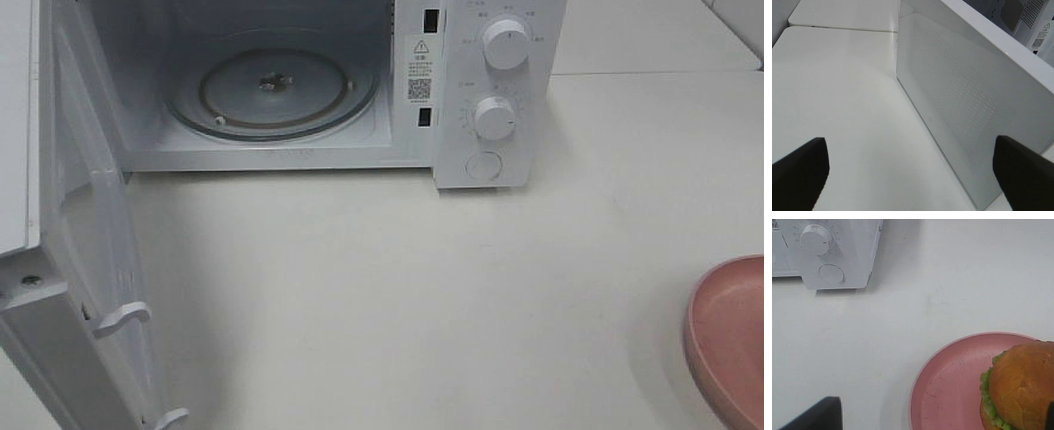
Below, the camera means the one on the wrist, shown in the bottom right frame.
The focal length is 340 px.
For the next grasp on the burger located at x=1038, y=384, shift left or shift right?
right
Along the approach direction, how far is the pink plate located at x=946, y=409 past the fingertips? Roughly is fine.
9 inches
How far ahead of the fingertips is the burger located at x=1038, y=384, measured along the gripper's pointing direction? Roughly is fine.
6 inches
